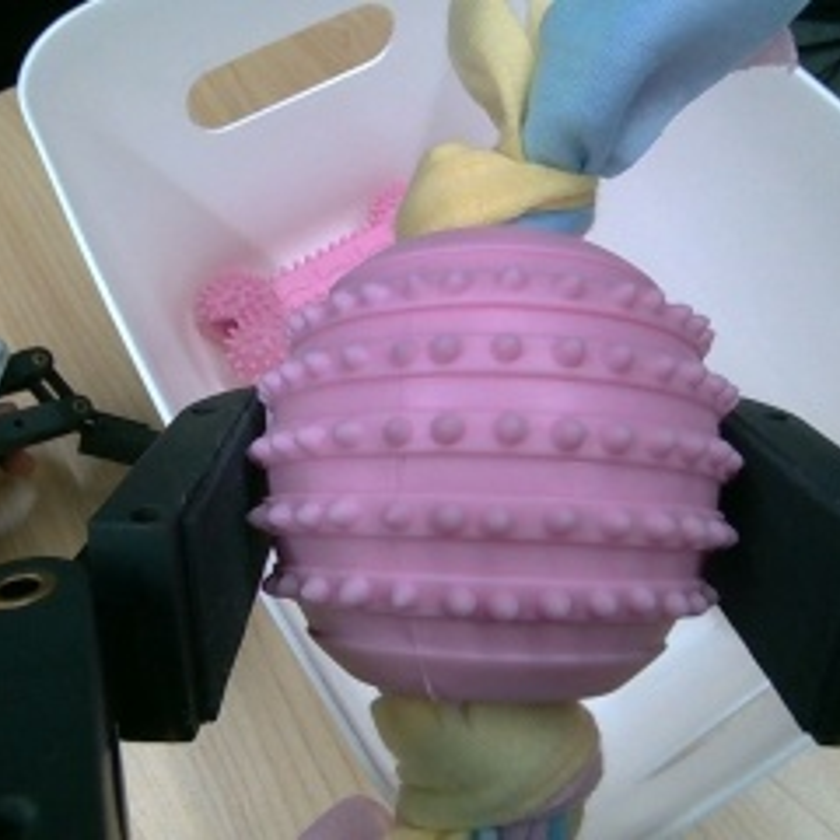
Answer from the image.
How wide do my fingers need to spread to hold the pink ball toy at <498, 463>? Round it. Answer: Probably around 2 inches.
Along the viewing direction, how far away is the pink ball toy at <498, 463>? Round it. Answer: It's roughly 3 inches from the lens.
